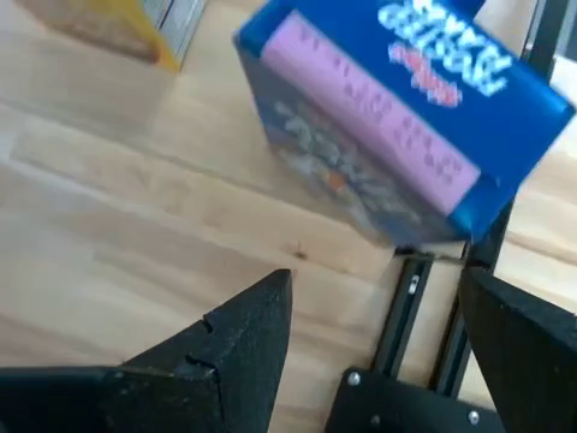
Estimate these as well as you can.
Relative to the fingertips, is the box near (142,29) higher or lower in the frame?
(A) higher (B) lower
(A)
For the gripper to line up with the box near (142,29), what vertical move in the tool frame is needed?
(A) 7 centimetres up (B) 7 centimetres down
(A)
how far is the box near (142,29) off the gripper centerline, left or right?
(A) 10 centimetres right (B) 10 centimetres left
(B)
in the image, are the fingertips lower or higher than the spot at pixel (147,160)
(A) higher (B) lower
(B)
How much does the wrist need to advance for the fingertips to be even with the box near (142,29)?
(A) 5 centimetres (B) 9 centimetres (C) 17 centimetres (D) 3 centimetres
(B)
